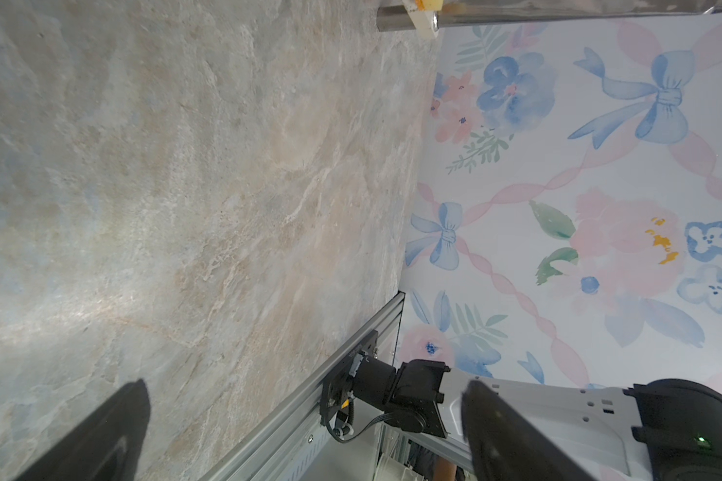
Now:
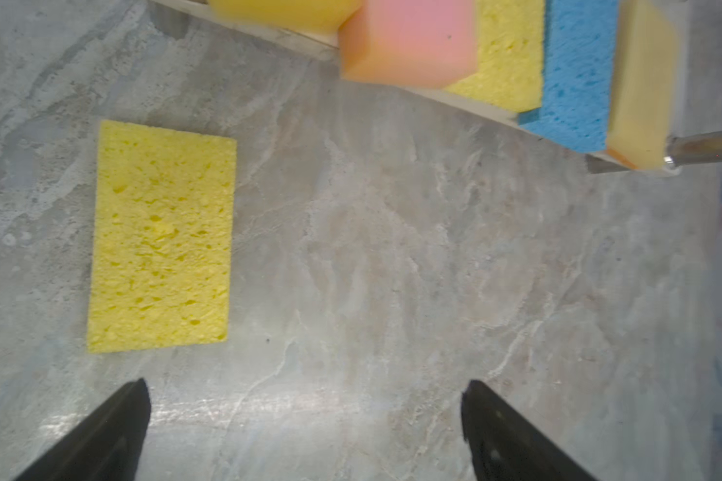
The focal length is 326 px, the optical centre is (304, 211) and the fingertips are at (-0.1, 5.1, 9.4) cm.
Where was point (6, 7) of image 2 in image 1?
out of view
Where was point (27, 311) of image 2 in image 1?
out of view
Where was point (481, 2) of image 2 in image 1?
out of view
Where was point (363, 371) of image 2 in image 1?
[135, 218]
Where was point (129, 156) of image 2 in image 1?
out of view
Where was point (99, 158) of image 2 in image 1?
out of view
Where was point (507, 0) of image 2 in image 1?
out of view
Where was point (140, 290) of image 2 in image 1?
out of view
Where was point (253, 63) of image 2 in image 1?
out of view
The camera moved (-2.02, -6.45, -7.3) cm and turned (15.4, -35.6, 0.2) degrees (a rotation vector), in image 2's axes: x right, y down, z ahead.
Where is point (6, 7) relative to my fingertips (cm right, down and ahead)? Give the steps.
Same point in image 1: out of view, so can't triangulate
Estimated depth ≈ 17.8 cm
Right of the camera ≈ -16.3 cm
Down from the camera ≈ -10.5 cm
Offset = (right, down, depth) − fingertips = (-16.3, -10.5, 17.8) − (-0.1, 5.1, 9.4) = (-16.2, -15.6, 8.4) cm
Would the fingertips close on that exact spot? no
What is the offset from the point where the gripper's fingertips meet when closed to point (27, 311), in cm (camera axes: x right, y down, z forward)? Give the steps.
Same point in image 1: out of view, so can't triangulate
Estimated depth ≈ 18.1 cm
Right of the camera ≈ -15.3 cm
Down from the camera ≈ 5.1 cm
Offset = (right, down, depth) − fingertips = (-15.3, 5.1, 18.1) − (-0.1, 5.1, 9.4) = (-15.2, 0.0, 8.7) cm
Would the fingertips close on that exact spot? no
